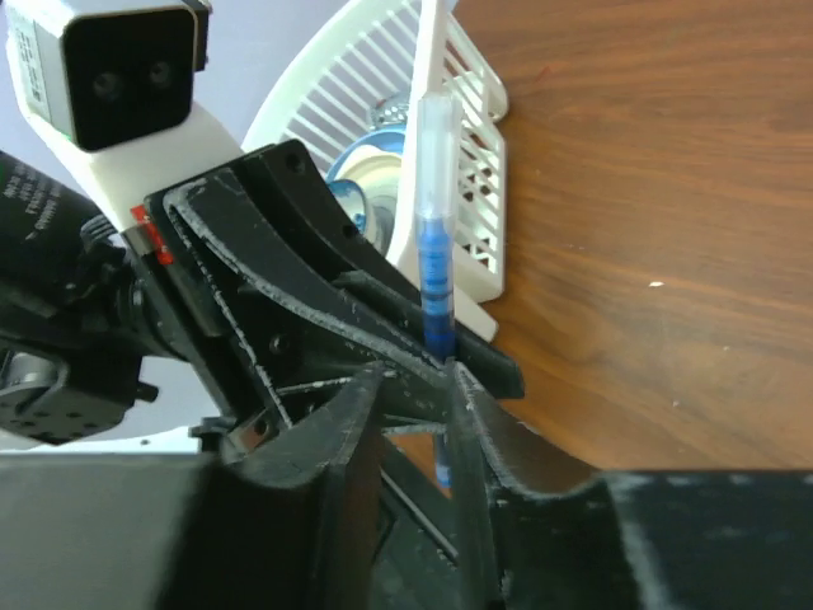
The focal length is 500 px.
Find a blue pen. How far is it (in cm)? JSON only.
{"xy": [438, 113], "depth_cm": 12.3}
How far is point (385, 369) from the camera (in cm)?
16.0
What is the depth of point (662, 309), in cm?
35.2
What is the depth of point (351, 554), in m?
0.089
